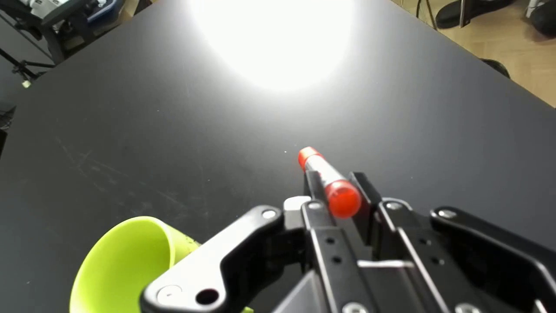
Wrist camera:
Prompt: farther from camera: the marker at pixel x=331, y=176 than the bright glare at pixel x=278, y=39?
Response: No.

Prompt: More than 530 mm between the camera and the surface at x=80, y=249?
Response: No.

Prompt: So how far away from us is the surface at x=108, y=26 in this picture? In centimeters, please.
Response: 148.8 cm.

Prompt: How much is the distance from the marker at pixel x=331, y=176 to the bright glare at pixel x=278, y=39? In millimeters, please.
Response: 347 mm.

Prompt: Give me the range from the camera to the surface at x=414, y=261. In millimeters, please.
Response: 90 mm.

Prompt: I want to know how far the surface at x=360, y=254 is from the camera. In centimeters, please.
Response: 26.2 cm.

